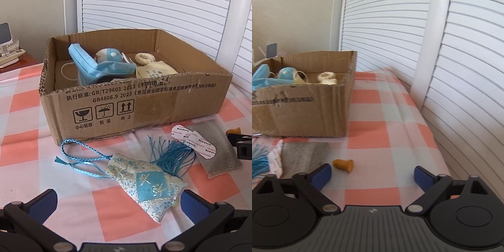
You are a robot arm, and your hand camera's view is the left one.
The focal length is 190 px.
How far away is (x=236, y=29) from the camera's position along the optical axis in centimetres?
35.5

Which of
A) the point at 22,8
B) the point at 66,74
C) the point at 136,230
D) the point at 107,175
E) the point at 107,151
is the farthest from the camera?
the point at 22,8

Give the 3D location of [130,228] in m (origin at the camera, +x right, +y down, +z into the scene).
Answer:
(0.005, 0.096, 0.160)

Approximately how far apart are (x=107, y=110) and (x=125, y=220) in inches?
4.66

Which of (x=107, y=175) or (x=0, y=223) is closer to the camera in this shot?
(x=0, y=223)

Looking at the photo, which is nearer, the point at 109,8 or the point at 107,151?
the point at 107,151

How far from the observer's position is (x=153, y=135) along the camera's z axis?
0.250 metres

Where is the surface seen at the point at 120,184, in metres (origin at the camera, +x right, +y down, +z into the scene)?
(-0.005, 0.057, 0.180)

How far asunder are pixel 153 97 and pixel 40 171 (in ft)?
0.514

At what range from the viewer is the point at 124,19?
66.6cm

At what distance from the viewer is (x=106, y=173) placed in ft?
0.618

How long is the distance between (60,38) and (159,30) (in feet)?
0.742

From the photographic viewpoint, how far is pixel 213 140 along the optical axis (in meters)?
0.232

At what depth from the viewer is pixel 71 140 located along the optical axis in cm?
21.9

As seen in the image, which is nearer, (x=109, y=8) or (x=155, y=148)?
(x=155, y=148)

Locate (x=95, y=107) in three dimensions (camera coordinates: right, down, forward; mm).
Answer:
(-33, -20, 202)

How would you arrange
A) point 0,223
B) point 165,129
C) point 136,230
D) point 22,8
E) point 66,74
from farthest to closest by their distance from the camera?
point 22,8
point 66,74
point 165,129
point 136,230
point 0,223

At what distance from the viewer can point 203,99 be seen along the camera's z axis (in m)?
0.250

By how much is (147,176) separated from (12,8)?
92.9 cm

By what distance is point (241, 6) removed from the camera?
0.313 metres

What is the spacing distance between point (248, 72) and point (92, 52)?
0.375 meters

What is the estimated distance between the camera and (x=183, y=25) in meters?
0.501

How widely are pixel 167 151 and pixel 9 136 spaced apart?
21.7cm
